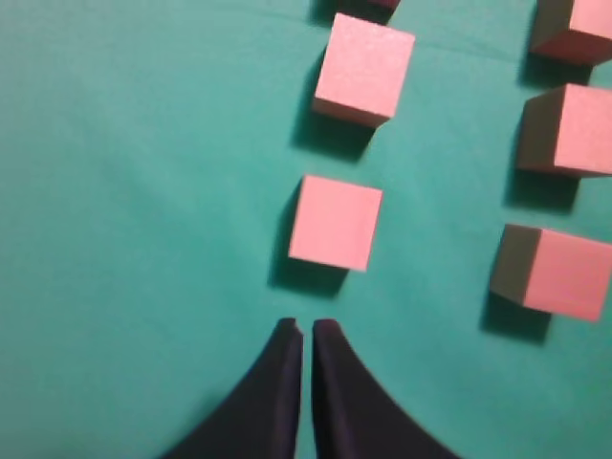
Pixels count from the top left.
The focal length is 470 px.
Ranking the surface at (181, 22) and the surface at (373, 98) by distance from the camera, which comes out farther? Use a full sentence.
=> Between the surface at (181, 22) and the surface at (373, 98), the object deeper in the scene is the surface at (181, 22).
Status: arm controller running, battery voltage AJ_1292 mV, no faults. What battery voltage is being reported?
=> The reported battery voltage is AJ_1292 mV.
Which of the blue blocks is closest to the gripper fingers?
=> The blocks are pinkish-red, not blue.
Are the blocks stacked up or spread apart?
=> Spread apart
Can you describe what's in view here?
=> Several pinkish-red blocks sit on a green surface, mostly towards the top and right of the view. Two dark gripper fingers reach in from the bottom. The left side of the surface is empty.
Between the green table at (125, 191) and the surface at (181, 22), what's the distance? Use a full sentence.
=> The surface at (181, 22) lies at a distance from the green table at (125, 191) of about 7.3 centimeters.
